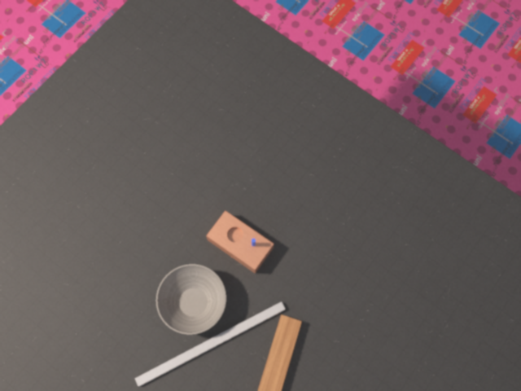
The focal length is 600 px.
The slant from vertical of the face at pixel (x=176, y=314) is 43 degrees.
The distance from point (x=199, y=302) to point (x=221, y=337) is 55 mm.
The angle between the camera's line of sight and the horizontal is 72 degrees.
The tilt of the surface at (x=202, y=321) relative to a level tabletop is 49 degrees.
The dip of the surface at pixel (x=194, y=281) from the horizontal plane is 46 degrees.
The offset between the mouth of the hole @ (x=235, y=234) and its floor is 8 mm.
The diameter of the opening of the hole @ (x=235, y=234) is 22 mm.
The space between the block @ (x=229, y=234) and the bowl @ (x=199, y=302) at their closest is 35 mm.
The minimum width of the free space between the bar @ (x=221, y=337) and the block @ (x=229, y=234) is 51 mm.
